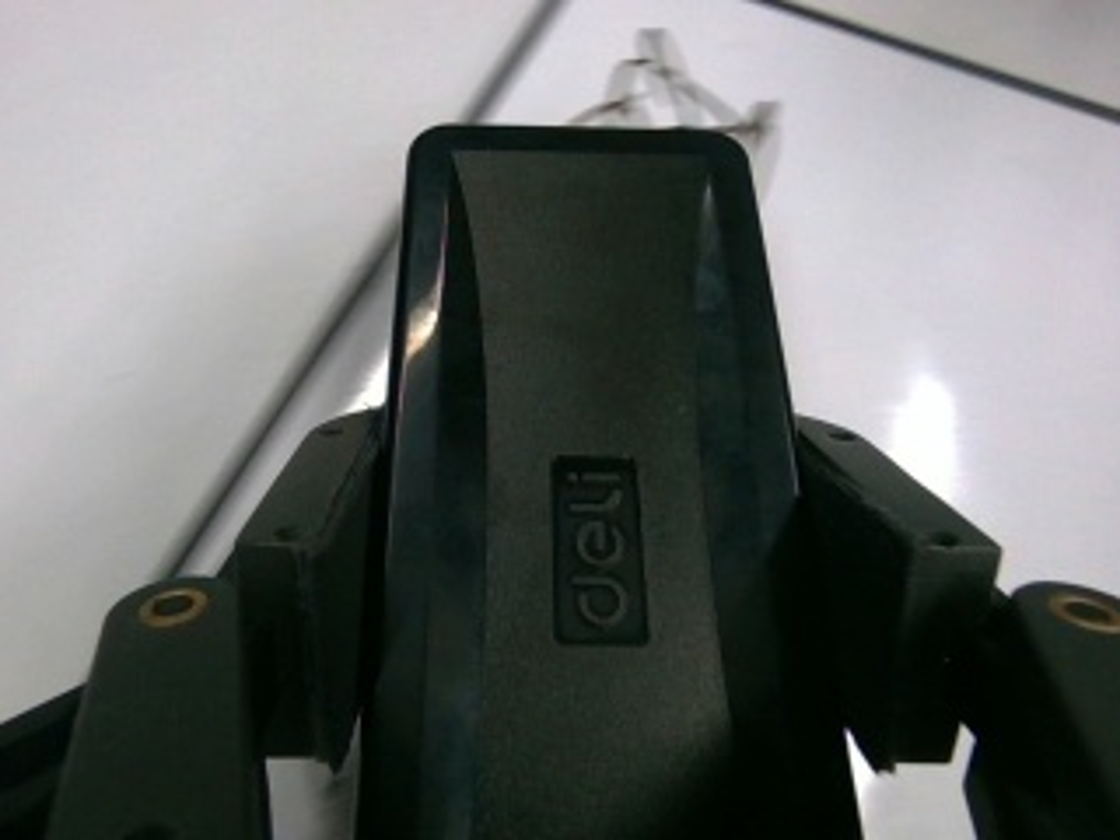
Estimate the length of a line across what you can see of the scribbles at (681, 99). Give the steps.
Real size ≈ 3.6 cm
Edge pixels: (610, 75), (775, 132)
Apparent size = sqrt((775 - 610)^2 + (132 - 75)^2) = 175 px
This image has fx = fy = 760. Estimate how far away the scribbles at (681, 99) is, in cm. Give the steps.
Depth = focal length * real size / apparent size = 760 * 3.6 / 175 = 15.6 cm
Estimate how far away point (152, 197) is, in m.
0.147
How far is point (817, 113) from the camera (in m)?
0.157
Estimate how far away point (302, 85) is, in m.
0.161
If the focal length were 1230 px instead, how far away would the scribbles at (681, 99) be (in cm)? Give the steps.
Depth = focal length * real size / apparent size = 1230 * 3.6 / 175 = 25.3 cm
